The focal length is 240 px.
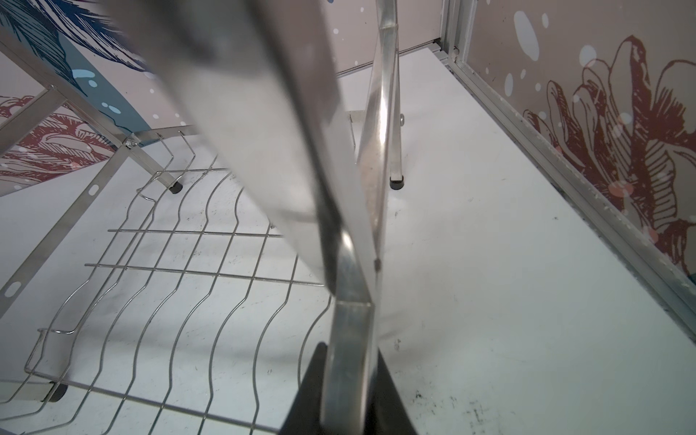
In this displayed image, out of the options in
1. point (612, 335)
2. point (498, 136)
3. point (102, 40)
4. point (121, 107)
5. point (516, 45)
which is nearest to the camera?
point (612, 335)

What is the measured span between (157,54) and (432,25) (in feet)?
1.70

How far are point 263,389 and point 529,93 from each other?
1.460ft

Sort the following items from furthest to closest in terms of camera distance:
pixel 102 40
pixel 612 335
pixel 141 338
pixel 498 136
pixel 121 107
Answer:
pixel 121 107
pixel 102 40
pixel 498 136
pixel 141 338
pixel 612 335

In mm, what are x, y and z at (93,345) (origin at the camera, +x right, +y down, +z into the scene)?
(-250, 121, 240)

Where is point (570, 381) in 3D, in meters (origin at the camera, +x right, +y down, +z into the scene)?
(0.154, 0.108, 0.168)

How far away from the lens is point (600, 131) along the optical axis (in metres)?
0.26

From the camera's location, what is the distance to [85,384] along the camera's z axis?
0.731 feet

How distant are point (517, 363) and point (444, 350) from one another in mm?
50

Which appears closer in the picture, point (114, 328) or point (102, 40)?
point (114, 328)

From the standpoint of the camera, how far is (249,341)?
0.699 feet

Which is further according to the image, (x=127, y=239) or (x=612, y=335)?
(x=127, y=239)

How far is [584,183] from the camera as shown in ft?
0.94

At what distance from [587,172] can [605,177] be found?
2.1 cm

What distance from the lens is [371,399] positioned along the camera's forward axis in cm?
5.6

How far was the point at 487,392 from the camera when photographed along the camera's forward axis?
174 mm

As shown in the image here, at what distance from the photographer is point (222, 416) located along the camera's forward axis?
19.2cm

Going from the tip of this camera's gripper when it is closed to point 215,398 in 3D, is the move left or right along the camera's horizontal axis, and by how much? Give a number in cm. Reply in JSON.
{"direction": "left", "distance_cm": 10.6}

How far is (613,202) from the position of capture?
26.5 cm

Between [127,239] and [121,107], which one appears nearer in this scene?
[127,239]

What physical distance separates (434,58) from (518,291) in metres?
0.35

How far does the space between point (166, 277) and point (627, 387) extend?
39.3cm

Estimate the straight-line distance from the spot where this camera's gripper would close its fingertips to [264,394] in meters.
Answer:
0.15

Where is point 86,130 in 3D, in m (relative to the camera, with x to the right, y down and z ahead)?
(-0.461, -0.138, 0.430)

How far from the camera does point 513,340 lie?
0.609 ft

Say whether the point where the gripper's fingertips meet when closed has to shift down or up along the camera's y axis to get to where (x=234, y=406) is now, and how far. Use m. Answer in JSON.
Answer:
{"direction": "down", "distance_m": 0.092}

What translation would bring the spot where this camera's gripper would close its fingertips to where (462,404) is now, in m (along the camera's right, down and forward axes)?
(0.083, 0.076, 0.079)
